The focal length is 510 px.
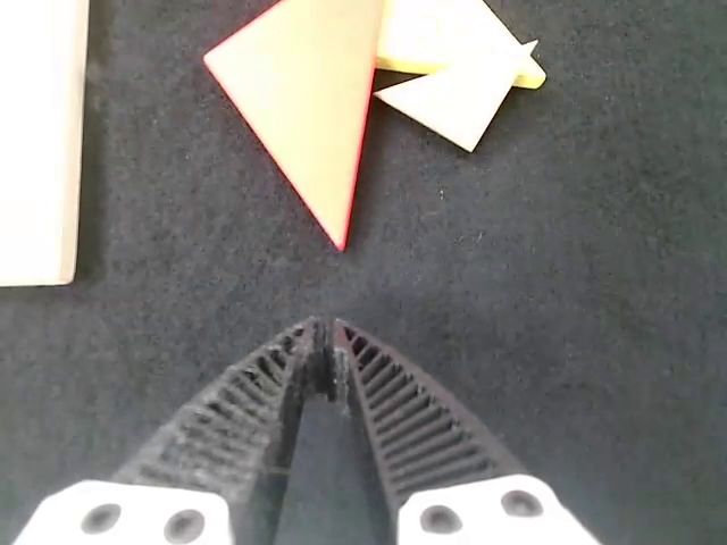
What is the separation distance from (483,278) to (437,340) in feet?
0.074

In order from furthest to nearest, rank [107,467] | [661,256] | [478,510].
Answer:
[661,256]
[107,467]
[478,510]

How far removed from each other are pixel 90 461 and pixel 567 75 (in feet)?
0.580

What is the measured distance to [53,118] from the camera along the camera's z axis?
0.147 m

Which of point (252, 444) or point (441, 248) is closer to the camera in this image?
point (252, 444)

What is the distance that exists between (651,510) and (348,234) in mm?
114

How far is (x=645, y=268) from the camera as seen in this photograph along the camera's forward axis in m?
0.153

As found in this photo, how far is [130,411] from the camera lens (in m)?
0.136

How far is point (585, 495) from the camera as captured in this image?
5.58 inches

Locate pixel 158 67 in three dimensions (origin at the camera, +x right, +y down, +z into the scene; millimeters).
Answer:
(-59, -59, 154)

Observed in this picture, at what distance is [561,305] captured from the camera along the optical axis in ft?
0.490

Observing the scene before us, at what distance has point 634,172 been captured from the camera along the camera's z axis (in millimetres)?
159

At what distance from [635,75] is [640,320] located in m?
0.079

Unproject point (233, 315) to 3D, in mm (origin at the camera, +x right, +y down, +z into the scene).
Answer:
(-34, 14, 142)

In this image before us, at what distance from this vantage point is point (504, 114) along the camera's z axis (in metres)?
0.160

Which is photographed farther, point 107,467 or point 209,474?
point 107,467

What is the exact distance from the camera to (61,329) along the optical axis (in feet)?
0.454

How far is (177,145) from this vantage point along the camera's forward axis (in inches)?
5.90

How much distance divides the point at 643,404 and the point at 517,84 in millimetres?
102

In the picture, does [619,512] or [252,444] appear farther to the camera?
[619,512]

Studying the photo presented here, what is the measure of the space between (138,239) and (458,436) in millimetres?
103

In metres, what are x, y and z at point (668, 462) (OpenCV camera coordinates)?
(0.087, 0.056, 0.145)

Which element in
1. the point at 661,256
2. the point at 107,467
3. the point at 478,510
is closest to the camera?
the point at 478,510
